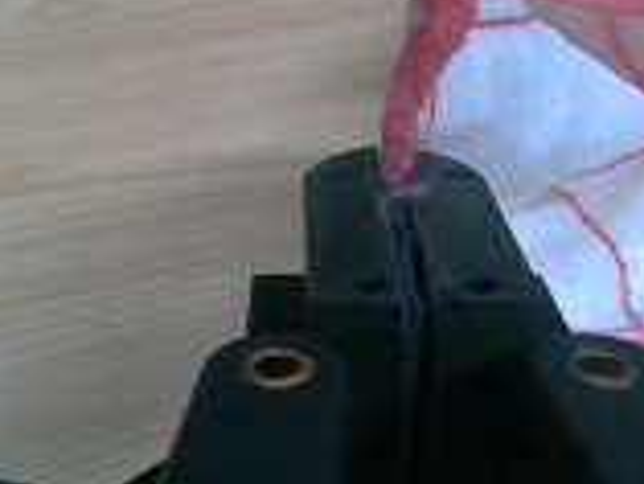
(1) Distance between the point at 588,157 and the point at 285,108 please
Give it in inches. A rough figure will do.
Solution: 3 in
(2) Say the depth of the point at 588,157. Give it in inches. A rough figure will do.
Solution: 8 in
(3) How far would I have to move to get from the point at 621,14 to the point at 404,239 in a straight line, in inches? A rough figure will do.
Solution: 6 in
